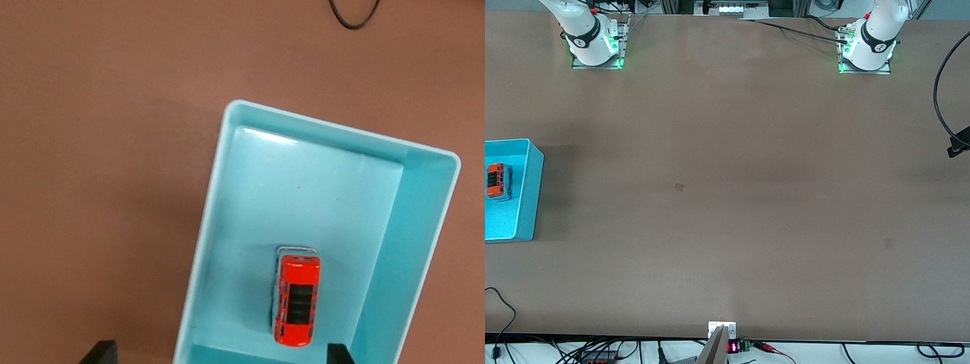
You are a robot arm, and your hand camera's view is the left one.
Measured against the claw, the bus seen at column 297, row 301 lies right.
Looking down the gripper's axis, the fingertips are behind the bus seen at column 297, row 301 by 24.2 centimeters.
